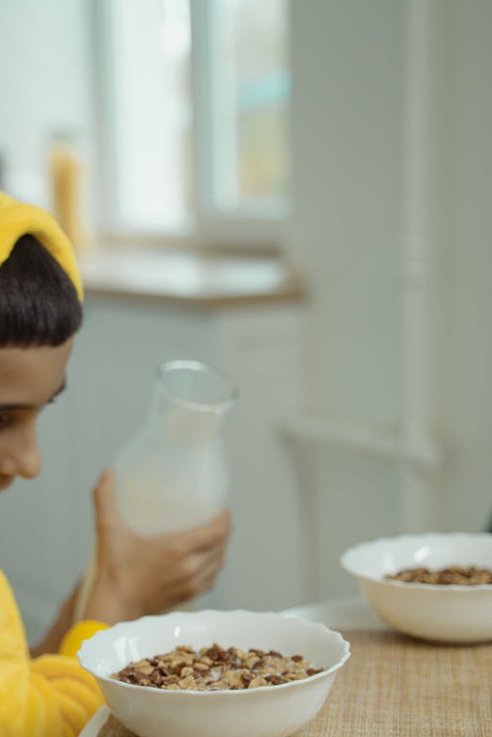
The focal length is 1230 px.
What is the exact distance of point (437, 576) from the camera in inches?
40.2

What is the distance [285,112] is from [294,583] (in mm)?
1059

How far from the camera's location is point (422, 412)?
2.17 meters

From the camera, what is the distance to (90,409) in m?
2.58

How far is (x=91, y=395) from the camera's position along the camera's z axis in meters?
2.58

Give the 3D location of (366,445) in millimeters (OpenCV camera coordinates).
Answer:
(225, 145, 2292)

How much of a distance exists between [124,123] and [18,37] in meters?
0.35

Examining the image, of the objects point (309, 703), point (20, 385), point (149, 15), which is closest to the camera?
point (309, 703)

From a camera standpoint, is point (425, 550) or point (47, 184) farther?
point (47, 184)

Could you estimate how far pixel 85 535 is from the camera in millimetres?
2552

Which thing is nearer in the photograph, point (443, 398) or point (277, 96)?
point (443, 398)

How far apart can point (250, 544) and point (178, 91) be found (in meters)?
1.26

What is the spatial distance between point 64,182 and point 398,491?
1247 millimetres

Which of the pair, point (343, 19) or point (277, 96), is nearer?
point (343, 19)

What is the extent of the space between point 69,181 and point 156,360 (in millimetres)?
787

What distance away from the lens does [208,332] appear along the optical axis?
2288 mm

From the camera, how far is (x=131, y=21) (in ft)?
10.6

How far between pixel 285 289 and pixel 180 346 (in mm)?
233

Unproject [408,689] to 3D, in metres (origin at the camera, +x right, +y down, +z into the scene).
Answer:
(0.12, 0.24, 0.91)

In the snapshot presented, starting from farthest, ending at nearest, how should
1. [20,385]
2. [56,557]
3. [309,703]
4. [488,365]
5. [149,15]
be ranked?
1. [149,15]
2. [56,557]
3. [488,365]
4. [20,385]
5. [309,703]

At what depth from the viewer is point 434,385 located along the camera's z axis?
2.15 meters

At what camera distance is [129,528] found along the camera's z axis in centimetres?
114

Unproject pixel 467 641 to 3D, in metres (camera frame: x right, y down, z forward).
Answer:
(0.18, 0.22, 0.99)
